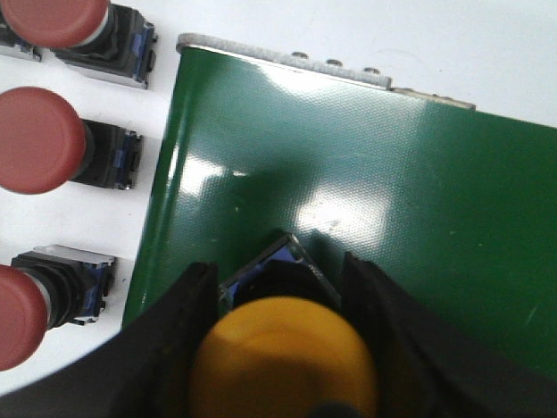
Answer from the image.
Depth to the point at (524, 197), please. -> 16.2 cm
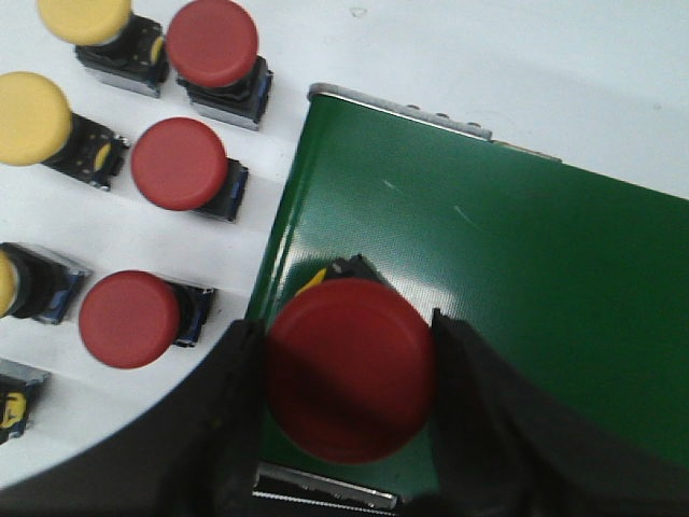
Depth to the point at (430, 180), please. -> 22.5 cm
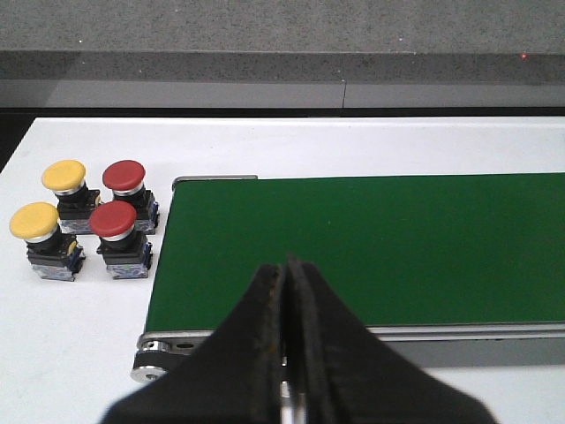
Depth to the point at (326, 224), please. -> 36.8 cm
